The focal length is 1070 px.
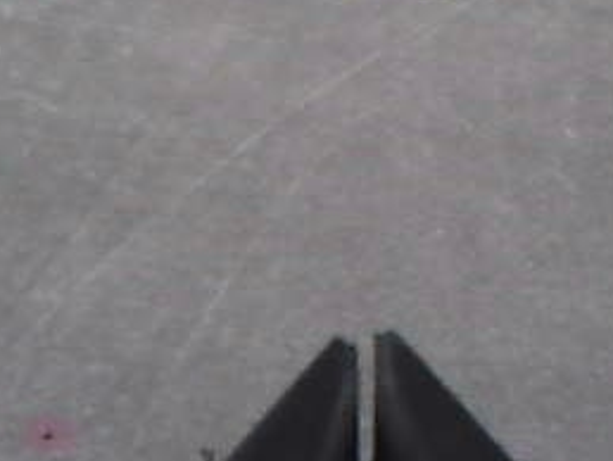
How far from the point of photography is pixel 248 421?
0.865 ft

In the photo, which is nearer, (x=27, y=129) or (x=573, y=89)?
(x=27, y=129)

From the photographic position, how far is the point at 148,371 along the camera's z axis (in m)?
0.274

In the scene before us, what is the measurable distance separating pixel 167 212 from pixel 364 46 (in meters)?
0.121

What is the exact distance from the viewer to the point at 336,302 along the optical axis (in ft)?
0.970

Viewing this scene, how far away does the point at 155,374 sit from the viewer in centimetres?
27.3

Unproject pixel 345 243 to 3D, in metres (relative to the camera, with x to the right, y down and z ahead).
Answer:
(0.011, 0.004, 0.314)

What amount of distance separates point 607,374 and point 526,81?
0.465 ft

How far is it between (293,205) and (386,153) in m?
0.042

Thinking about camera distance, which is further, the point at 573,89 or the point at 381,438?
the point at 573,89

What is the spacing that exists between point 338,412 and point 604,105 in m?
0.298

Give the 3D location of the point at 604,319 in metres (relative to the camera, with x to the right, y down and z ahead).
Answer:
(0.082, 0.024, 0.295)

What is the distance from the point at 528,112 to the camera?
373 millimetres

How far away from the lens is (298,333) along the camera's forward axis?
28.6 cm

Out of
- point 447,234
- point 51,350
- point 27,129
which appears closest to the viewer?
point 51,350

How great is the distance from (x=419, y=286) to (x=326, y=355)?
0.186 metres

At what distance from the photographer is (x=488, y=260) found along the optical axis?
311mm

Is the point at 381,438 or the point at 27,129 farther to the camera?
the point at 27,129

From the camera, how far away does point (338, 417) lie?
0.105m

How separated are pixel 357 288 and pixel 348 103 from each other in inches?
3.67

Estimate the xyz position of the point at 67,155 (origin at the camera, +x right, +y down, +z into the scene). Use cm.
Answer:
(-7.5, -2.4, 34.0)

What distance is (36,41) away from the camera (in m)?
0.391

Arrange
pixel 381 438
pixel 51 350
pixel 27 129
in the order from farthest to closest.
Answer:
pixel 27 129 → pixel 51 350 → pixel 381 438
